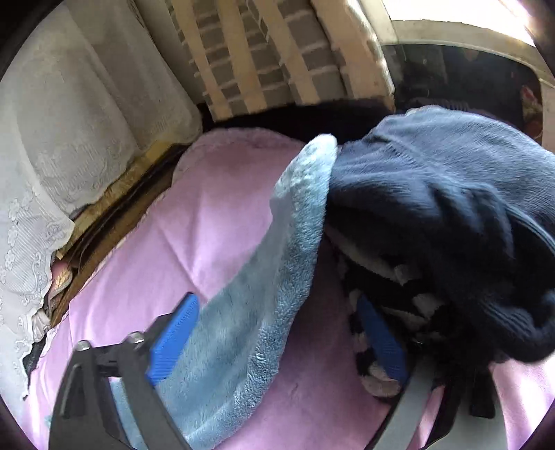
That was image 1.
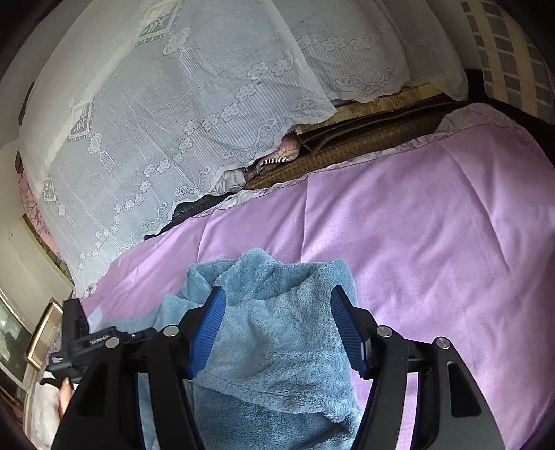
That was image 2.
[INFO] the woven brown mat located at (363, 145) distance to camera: 45.1 cm.
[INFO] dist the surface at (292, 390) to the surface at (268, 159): 49.8 cm.
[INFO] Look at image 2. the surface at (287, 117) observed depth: 42.7 cm.
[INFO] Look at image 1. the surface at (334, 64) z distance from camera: 19.0 cm.
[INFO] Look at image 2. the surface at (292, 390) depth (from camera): 13.8 cm.
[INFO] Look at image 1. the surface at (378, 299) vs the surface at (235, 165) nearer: The surface at (378, 299).
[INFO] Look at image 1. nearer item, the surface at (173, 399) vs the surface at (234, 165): The surface at (173, 399).
